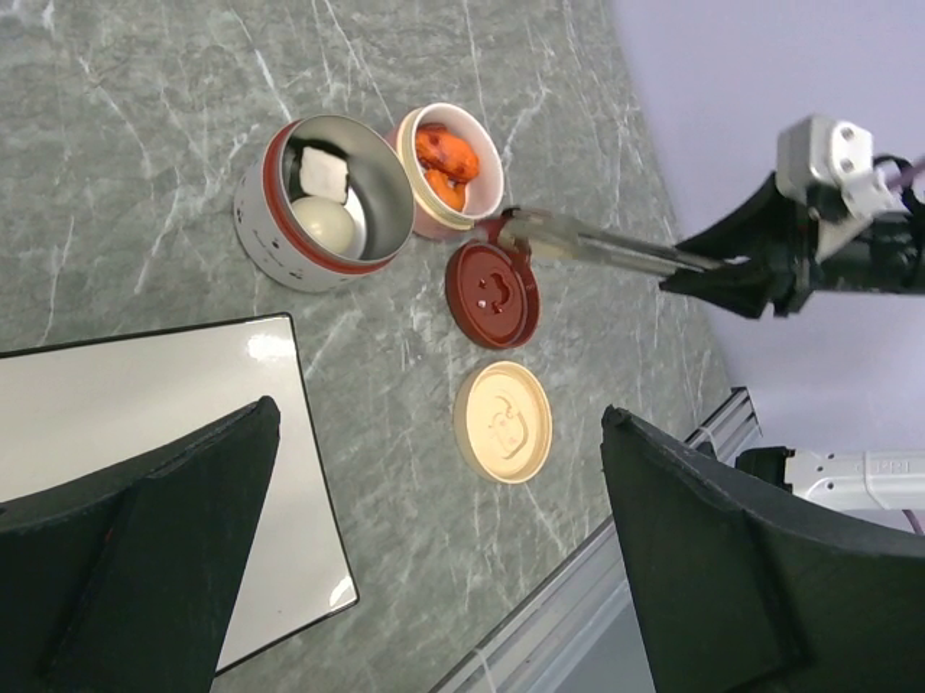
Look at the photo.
In this image, the round steel tin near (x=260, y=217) sits on the gripper's left.
The along-axis distance from the fingertips to the matte cream lid near (x=505, y=422) works out to 0.220 meters.
The lateral offset of the white block from the gripper fingertips is 0.102 meters left.
The fingertips lie closer to one of the glossy red lid near (x=492, y=295) and the smooth white ball: the smooth white ball.
Along the gripper's pointing direction, the round steel tin lies ahead of the fingertips by 0.225 meters.
The along-axis distance from the fingertips to the white block works out to 0.292 meters.
Relative to my fingers, the smaller cream cup is on my right.
